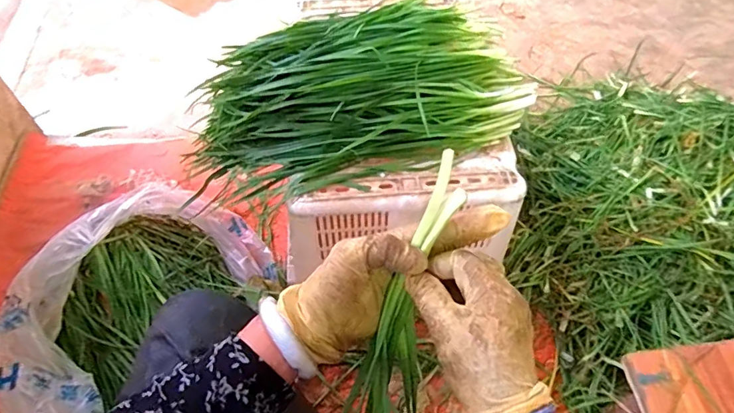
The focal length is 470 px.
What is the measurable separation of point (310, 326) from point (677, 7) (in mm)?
1734

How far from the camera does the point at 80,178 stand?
1.06 meters

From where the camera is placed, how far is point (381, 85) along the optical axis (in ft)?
2.41

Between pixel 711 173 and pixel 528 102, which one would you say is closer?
pixel 528 102

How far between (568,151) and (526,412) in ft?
3.20

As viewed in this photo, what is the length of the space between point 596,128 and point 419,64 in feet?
2.09

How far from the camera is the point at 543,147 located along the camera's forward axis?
1.17 m

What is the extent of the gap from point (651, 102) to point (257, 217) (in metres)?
0.96

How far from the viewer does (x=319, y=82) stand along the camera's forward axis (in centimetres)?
74.3

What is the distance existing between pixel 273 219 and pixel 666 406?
0.80m

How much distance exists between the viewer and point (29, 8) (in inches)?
56.86

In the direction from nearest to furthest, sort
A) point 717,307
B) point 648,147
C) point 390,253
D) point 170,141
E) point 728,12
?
point 390,253, point 717,307, point 648,147, point 170,141, point 728,12

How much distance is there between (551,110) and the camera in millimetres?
1269

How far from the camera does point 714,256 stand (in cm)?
88.0

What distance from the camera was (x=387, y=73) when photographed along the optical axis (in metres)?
0.73

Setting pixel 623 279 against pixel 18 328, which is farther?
pixel 623 279

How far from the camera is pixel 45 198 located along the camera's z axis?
1.01 m

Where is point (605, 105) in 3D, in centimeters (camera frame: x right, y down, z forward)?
(63.5, -26.8, 122.5)

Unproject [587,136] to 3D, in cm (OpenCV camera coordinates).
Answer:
(54.6, -17.4, 113.9)

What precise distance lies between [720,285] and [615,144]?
0.36 meters

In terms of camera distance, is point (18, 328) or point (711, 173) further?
point (711, 173)

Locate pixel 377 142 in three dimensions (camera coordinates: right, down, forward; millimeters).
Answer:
(17, -99, 725)

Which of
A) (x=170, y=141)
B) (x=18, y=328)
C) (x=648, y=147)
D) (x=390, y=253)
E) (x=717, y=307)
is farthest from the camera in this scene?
(x=170, y=141)
